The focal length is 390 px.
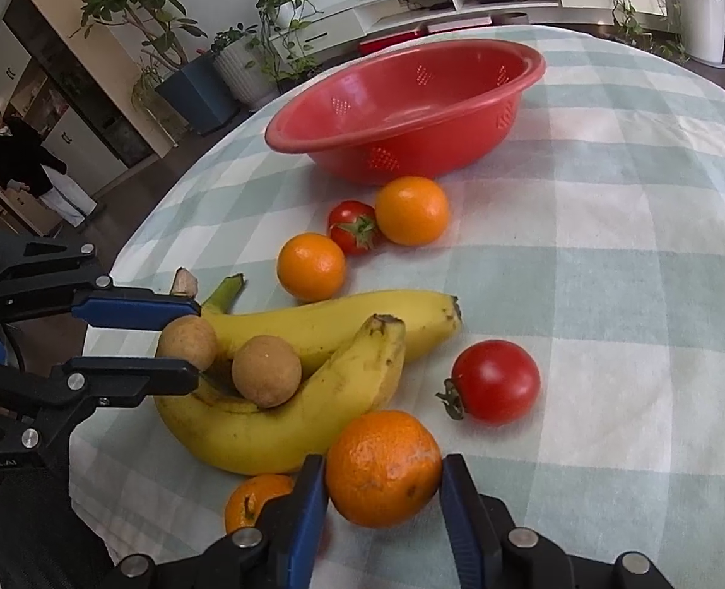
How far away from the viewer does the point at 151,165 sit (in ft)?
8.993

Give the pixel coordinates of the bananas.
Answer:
(317,364)

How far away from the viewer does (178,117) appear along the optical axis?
2.550 meters

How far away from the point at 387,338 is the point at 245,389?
0.187ft

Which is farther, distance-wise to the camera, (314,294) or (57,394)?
(314,294)

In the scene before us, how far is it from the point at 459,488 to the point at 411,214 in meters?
0.136

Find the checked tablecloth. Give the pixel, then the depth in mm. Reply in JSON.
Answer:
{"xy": [664, 307], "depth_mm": 131}

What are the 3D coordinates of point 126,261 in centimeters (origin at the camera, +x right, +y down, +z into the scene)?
(-27.2, -5.1, 38.9)

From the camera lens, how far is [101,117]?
2409 mm

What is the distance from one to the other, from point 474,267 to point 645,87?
0.888 ft

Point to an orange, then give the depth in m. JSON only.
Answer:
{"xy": [382, 468], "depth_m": 0.098}

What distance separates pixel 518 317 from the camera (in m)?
0.159

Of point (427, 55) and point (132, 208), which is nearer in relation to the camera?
point (427, 55)

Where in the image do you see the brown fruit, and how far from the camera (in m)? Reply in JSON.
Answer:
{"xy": [186, 343], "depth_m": 0.144}

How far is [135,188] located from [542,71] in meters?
3.089

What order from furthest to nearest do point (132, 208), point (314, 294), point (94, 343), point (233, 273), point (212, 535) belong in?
point (132, 208)
point (94, 343)
point (233, 273)
point (314, 294)
point (212, 535)

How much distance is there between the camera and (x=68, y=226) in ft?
10.488

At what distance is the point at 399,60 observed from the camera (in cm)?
30.0

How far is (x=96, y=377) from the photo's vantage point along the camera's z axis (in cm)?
11.7

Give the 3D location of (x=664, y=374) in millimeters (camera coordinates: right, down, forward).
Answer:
(118, 25, 115)

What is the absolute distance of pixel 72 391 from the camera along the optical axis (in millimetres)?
107
